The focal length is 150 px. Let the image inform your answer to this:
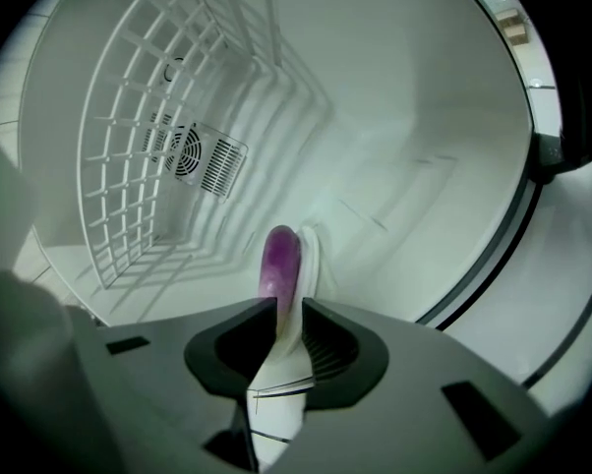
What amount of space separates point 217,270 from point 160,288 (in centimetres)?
11.1

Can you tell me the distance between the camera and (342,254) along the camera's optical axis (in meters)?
0.14

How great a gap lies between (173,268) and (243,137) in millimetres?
252

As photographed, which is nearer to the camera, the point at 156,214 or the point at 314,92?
the point at 314,92

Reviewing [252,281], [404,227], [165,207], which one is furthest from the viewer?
[252,281]

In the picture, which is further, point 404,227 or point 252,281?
point 252,281

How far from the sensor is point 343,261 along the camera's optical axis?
0.14 m

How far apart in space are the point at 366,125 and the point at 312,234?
17.5 centimetres

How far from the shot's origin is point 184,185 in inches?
8.46

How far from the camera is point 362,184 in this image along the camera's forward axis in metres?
0.16

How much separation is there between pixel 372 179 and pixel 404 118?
79 millimetres

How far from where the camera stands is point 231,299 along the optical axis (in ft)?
0.80

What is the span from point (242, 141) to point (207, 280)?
24.7 cm

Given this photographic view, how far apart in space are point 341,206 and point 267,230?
14.1 centimetres

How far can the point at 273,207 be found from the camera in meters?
0.25

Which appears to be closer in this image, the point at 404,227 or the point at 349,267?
the point at 404,227

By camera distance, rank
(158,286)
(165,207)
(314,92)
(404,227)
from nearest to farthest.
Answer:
1. (404,227)
2. (314,92)
3. (158,286)
4. (165,207)

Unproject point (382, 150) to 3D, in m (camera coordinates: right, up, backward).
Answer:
(0.102, 0.100, -0.145)

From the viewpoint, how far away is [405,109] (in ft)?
0.33

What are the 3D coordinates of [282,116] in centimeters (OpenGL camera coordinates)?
(-1.9, 17.5, -17.8)

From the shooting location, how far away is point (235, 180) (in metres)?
0.22

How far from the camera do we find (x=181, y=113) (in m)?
0.12

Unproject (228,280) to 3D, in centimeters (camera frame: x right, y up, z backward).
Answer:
(-13.2, -8.7, -27.2)
